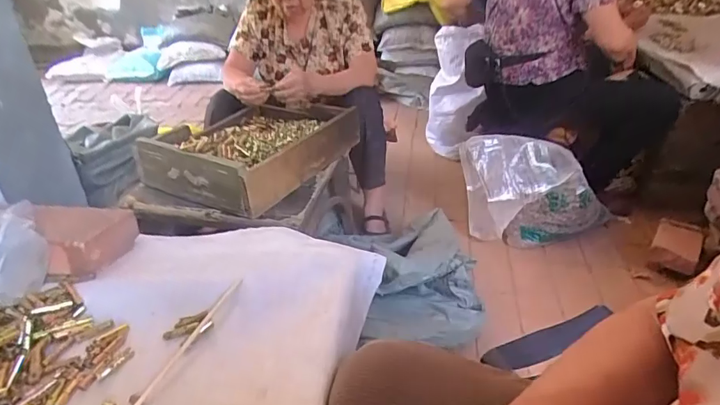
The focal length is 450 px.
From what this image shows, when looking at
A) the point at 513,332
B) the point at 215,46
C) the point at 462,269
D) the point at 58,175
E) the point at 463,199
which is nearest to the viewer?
the point at 58,175

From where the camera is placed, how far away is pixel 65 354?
48.5cm

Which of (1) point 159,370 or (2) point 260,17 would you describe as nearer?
(1) point 159,370

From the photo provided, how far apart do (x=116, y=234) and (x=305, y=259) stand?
26.4 cm

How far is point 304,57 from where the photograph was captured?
1.417 metres

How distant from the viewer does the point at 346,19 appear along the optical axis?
4.479 feet

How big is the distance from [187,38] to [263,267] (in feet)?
7.929

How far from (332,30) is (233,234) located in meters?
0.945

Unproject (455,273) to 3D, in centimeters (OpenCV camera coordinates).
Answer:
(23.7, 17.5, 112.4)

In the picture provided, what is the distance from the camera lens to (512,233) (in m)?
1.473

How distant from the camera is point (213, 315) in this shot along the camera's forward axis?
1.616 feet

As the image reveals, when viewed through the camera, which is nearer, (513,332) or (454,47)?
(513,332)

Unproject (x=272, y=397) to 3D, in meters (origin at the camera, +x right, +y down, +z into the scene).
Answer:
(-0.078, 0.174, 0.403)

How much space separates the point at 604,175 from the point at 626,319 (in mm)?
1638

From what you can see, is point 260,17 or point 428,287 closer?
point 428,287

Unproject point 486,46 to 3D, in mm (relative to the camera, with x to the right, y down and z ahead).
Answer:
(445, -546, 1591)

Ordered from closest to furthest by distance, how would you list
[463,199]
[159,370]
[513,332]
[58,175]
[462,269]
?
[159,370] → [58,175] → [462,269] → [513,332] → [463,199]

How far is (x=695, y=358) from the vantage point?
0.710 ft

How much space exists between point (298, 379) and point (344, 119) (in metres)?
0.836

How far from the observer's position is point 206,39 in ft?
8.111

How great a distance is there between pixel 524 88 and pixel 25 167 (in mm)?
1375

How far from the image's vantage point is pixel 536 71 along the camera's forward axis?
4.932 ft

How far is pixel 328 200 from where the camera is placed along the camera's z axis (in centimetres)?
126.4
